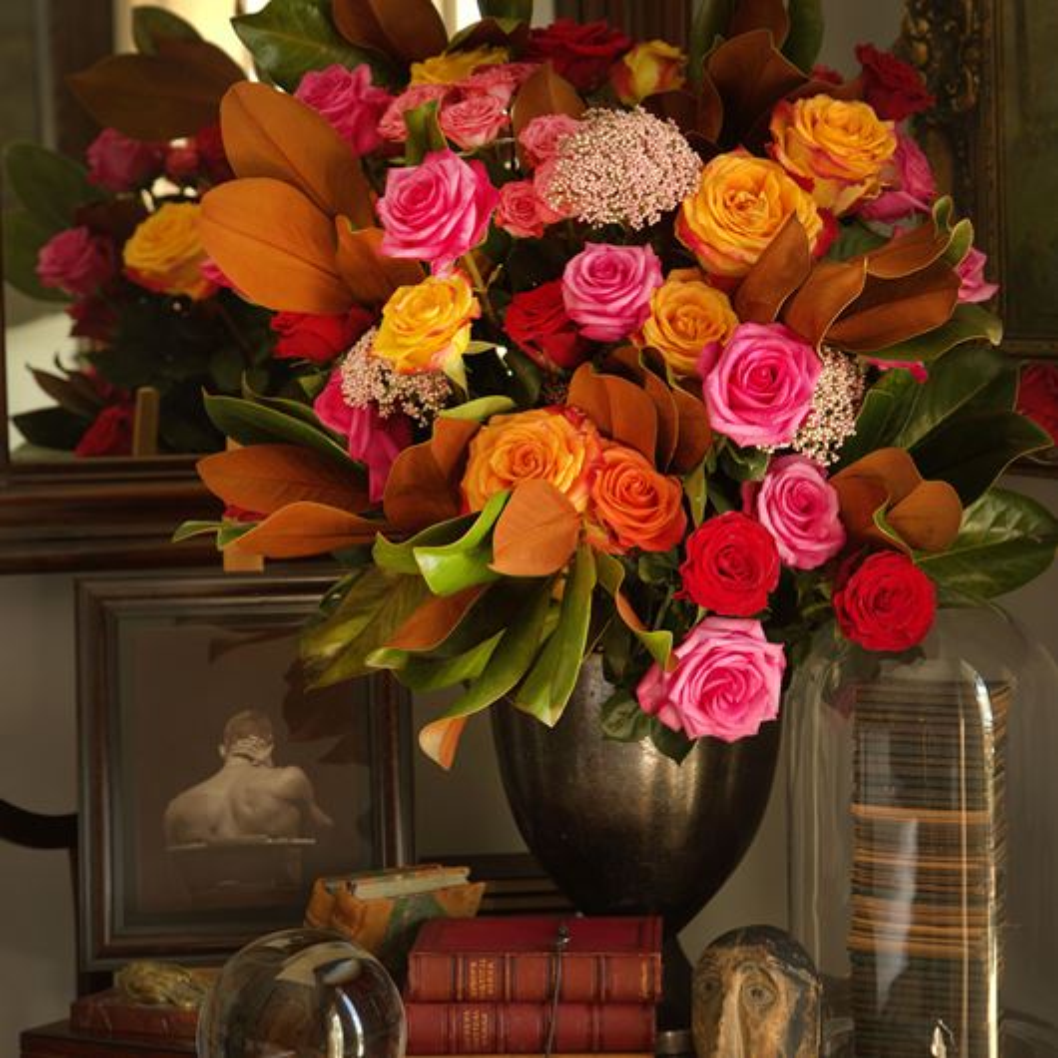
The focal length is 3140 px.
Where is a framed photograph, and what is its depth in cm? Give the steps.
Position in the image: (222, 765)
Edges: (218, 957), (222, 577)
Size in the image = √((222 − 218)² + (957 − 577)²) = 380 px
True size ≈ 29.1 cm
Distance = focal length × true size ÷ size in the image = 3140 × 29.1 ÷ 380 = 240.5 cm
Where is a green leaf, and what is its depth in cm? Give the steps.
Position in the image: (561, 647)
Edges: (537, 719), (591, 549)
Size in the image = √((591 − 537)² + (719 − 549)²) = 178 px
True size ≈ 11.4 cm
Distance = focal length × true size ÷ size in the image = 3140 × 11.4 ÷ 178 = 201.1 cm
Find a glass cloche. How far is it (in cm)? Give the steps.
Position in the image: (302, 1003)
Edges: (206, 1003), (400, 1001)
Size in the image = √((400 − 206)² + (1003 − 1001)²) = 194 px
True size ≈ 12.0 cm
Distance = focal length × true size ÷ size in the image = 3140 × 12.0 ÷ 194 = 194.2 cm
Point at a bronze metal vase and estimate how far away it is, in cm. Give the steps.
Position in the image: (631, 809)
Edges: (496, 745), (739, 861)
Size in the image = √((739 − 496)² + (861 − 745)²) = 269 px
True size ≈ 18.6 cm
Distance = focal length × true size ÷ size in the image = 3140 × 18.6 ÷ 269 = 217.1 cm
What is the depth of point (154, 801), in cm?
239.7
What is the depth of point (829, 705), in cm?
210.3
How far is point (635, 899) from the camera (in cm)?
218.6
